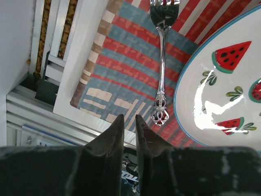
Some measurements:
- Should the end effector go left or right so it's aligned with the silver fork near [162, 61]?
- right
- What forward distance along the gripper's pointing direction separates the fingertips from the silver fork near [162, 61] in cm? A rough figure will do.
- 6 cm
